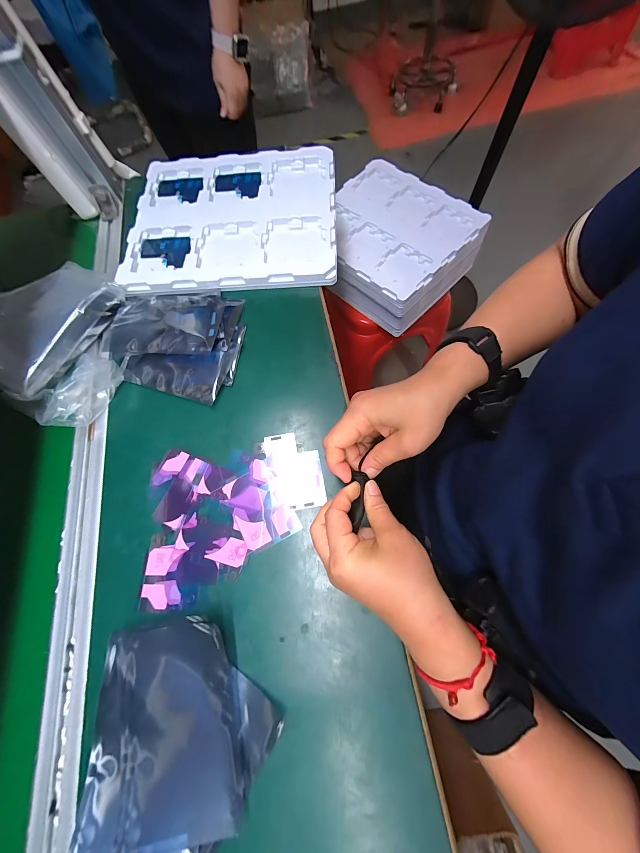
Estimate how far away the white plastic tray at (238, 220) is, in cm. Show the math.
Opposite edges: (126, 240), (336, 229)
Actual size ≈ 32.9 cm
Size in the image = √((336 - 126)² + (240 - 229)²) = 210 px
Focal length ≈ 290 px
Depth = focal length · actual size / size in the image = 290 · 32.9 / 210 = 45.4 cm
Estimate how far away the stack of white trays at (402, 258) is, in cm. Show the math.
Opposite edges: (336, 193), (473, 264)
Actual size ≈ 35.9 cm
Size in the image = √((473 - 336)² + (264 - 193)²) = 154 px
Depth = focal length · actual size / size in the image = 290 · 35.9 / 154 = 67.6 cm
